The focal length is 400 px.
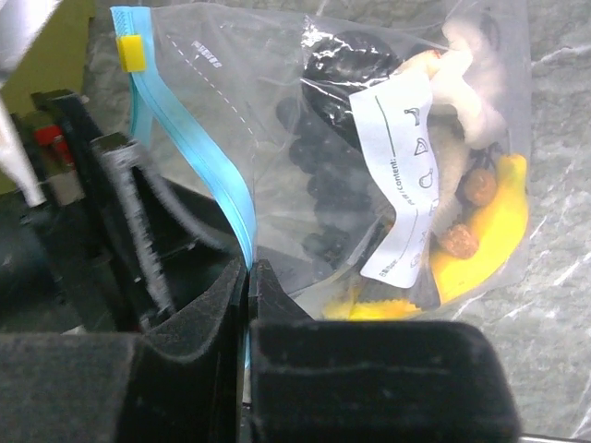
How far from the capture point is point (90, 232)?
12.6cm

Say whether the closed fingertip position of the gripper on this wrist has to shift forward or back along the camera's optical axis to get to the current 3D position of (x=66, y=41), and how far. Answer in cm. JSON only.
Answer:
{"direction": "forward", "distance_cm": 11.6}

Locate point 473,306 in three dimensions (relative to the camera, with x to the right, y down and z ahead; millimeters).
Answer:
(148, 72, 347)

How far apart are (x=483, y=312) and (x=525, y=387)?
0.080 meters

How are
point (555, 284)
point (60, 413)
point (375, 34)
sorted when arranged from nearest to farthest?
1. point (60, 413)
2. point (375, 34)
3. point (555, 284)

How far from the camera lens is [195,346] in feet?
0.239

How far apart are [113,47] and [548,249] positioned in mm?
387

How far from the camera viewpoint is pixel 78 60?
285mm

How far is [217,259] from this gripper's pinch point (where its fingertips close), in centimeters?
1.4

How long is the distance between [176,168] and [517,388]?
34.8 centimetres

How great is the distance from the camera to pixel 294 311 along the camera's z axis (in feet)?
0.312

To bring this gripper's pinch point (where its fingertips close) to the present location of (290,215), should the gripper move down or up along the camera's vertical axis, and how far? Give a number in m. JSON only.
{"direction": "up", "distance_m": 0.023}

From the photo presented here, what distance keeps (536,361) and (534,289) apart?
65 millimetres

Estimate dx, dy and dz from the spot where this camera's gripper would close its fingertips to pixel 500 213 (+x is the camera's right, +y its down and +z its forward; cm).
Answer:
(15.7, -2.3, 13.7)

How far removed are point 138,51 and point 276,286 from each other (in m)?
0.118

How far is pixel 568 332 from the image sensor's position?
0.351 metres

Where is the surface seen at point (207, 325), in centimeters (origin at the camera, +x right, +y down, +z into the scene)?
(-1.9, 2.2, 8.5)

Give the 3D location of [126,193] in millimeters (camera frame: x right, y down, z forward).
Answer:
(-49, -8, 112)

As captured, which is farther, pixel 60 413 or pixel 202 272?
pixel 202 272

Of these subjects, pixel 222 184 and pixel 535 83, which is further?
pixel 535 83

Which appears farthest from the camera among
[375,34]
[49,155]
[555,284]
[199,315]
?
[555,284]

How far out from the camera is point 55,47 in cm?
25.0

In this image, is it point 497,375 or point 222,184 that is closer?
point 497,375

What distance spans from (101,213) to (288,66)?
215 millimetres

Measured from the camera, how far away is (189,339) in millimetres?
77

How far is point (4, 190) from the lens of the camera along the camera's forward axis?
21.5 cm

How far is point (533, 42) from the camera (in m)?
0.310
